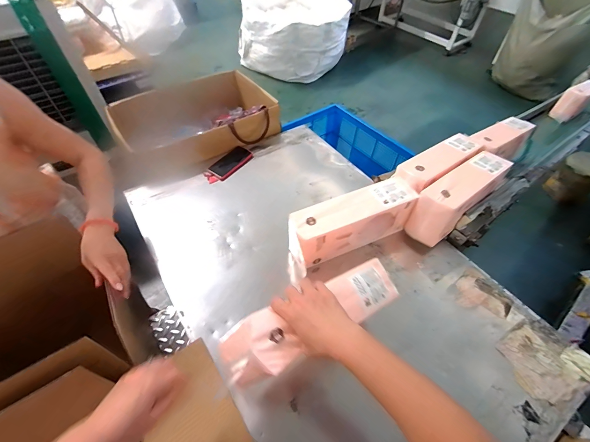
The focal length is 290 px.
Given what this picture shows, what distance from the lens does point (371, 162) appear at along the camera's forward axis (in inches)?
70.10

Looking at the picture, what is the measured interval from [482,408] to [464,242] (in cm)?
41.4

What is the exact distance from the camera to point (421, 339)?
642 millimetres

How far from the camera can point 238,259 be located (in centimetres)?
79.0

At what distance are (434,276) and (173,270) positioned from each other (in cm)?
68.1

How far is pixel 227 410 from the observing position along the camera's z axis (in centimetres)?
55.5

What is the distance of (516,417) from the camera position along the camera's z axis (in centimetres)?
56.0

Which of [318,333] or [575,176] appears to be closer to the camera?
[318,333]

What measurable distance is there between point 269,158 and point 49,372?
80.2cm

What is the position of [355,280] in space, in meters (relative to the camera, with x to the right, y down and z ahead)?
(0.116, 0.114, 0.557)

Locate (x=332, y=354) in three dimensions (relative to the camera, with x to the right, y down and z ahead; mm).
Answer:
(51, 181, 392)

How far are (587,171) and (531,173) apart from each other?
1.27 m

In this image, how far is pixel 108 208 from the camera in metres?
0.65

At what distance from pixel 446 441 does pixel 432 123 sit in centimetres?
239.3

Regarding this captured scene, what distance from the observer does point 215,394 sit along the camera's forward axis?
1.882 feet

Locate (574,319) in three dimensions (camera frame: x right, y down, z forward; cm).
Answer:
(127.2, 44.7, 131.4)

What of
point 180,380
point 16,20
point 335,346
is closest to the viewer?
point 335,346

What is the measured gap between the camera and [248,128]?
1.05 m

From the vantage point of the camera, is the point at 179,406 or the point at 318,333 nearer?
the point at 318,333

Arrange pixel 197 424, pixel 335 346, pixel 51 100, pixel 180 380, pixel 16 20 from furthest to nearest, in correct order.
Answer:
pixel 51 100 > pixel 16 20 > pixel 197 424 > pixel 180 380 > pixel 335 346

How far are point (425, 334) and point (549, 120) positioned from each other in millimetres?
1484

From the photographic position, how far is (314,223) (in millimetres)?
692

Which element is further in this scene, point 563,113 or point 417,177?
point 563,113
